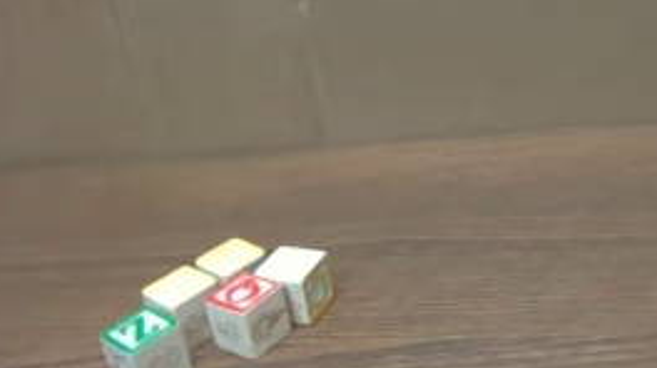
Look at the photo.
The depth of the point at x=379, y=354 is 407 millimeters.
The depth of the point at x=180, y=195 is 618 millimeters.
The depth of the point at x=217, y=292 is 432 millimeters.
The depth of the point at x=404, y=195 is 554 millimeters.
